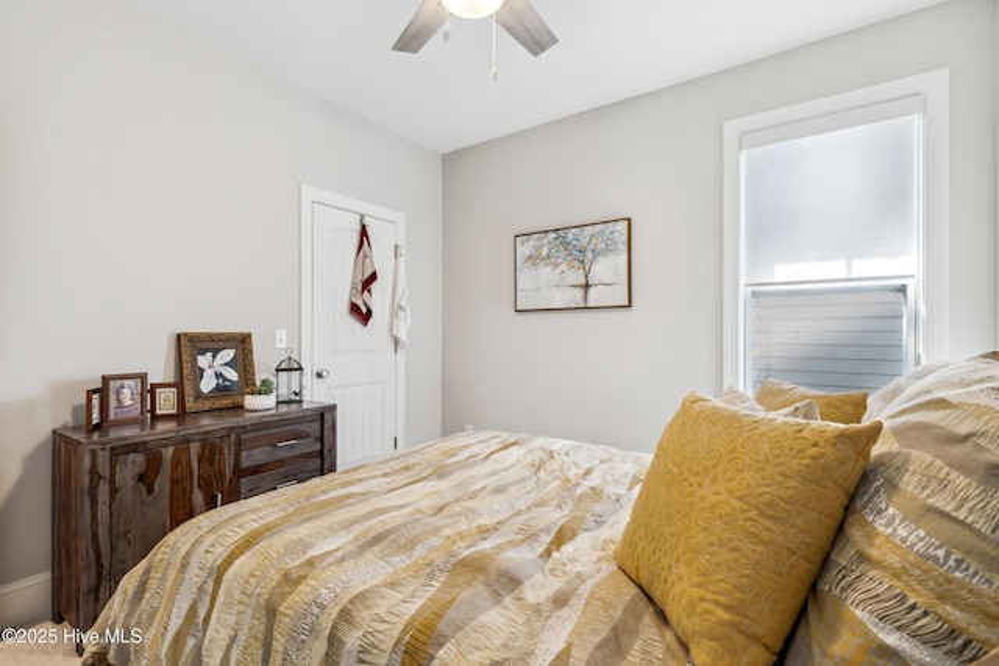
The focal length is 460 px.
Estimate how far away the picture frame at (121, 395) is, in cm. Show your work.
Edge pixels: (124, 373), (124, 423)
Physical size: about 23.4 cm
Apparent size = 423 - 373 = 50 px
Distance = focal length * physical size / apparent size = 460 * 23.4 / 50 = 215.3 cm
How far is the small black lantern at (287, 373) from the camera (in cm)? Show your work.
Edge pixels: (288, 349), (288, 403)
Physical size: about 35.0 cm
Apparent size = 403 - 349 = 54 px
Distance = focal length * physical size / apparent size = 460 * 35.0 / 54 = 298.1 cm
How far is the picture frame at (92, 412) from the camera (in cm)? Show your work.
Edge pixels: (93, 388), (93, 431)
Physical size: about 18.5 cm
Apparent size = 431 - 388 = 43 px
Distance = focal length * physical size / apparent size = 460 * 18.5 / 43 = 197.9 cm
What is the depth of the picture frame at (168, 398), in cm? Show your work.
Edge pixels: (166, 382), (166, 417)
Physical size: about 17.5 cm
Apparent size = 417 - 382 = 35 px
Distance = focal length * physical size / apparent size = 460 * 17.5 / 35 = 230.0 cm
